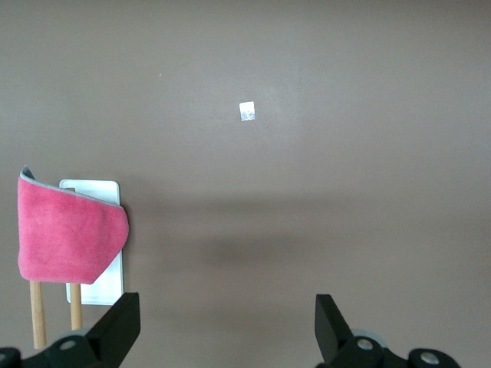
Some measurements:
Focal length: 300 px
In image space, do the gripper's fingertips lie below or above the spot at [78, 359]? Above.
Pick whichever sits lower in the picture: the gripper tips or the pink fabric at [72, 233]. The gripper tips.
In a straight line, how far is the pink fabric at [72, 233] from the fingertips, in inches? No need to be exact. 14 in.
